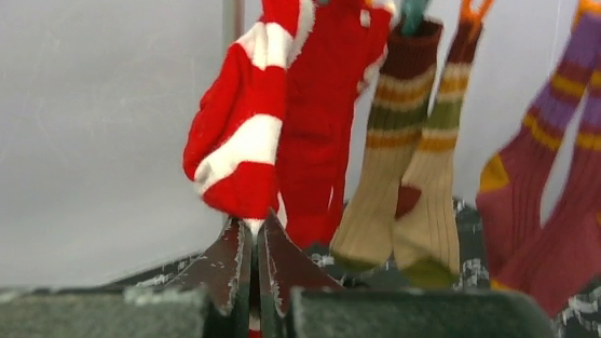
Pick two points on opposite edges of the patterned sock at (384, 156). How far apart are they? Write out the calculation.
Physical size ~ 25.5 cm
Edges: (356, 268), (416, 33)
Size in the image = sqrt((416 - 356)**2 + (268 - 33)**2) = 243 px
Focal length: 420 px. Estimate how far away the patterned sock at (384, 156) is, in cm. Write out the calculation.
Distance = focal length * physical size / size in the image = 420 * 25.5 / 243 = 44.1 cm
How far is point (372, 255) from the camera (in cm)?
47.0
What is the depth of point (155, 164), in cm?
57.9
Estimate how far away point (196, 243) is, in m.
0.658
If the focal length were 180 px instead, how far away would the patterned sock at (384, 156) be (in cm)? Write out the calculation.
Distance = focal length * physical size / size in the image = 180 * 25.5 / 243 = 18.9 cm
